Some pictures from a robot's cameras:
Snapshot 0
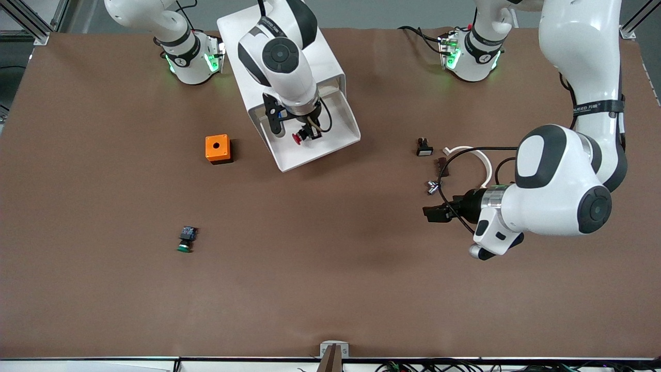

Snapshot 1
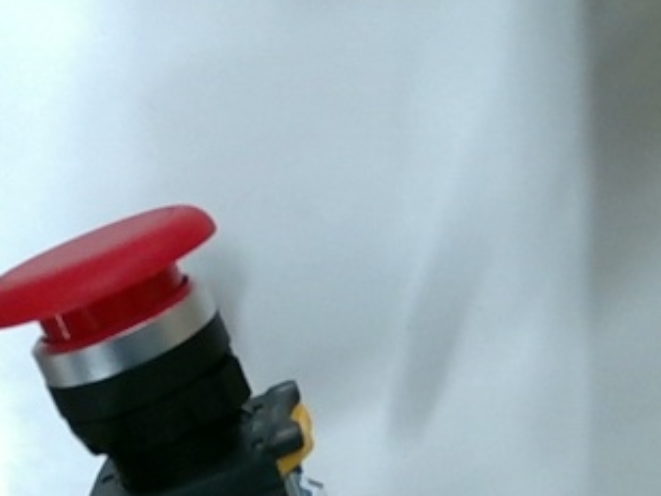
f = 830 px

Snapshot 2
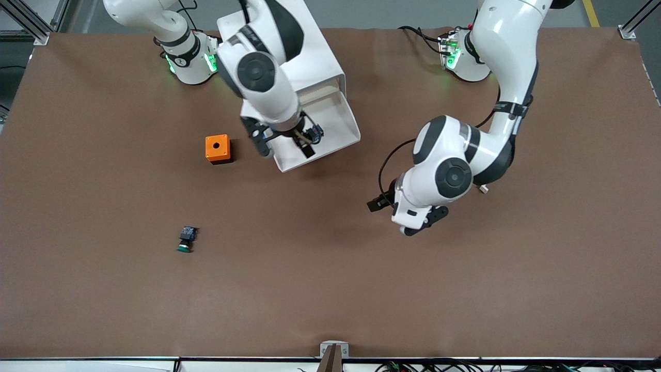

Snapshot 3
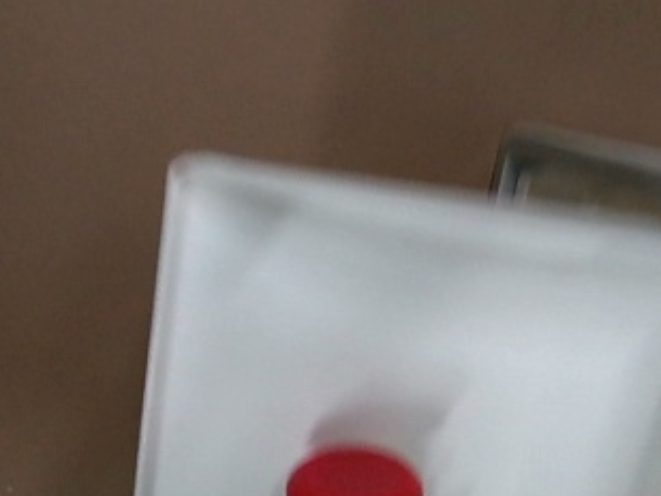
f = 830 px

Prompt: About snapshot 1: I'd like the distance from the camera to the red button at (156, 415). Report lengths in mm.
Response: Approximately 123 mm

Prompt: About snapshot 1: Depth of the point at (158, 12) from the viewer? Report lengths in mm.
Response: Approximately 177 mm

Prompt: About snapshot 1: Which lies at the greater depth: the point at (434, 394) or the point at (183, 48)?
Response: The point at (434, 394)

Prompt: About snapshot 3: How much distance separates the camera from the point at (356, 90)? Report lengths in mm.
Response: Approximately 373 mm

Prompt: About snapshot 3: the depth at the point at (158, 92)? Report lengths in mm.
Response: Approximately 362 mm

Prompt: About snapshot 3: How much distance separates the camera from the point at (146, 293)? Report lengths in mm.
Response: Approximately 384 mm

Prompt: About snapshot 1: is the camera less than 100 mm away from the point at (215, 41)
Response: No

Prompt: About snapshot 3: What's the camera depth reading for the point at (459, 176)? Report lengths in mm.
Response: Approximately 389 mm

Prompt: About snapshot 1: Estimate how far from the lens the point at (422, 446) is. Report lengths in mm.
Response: Approximately 211 mm

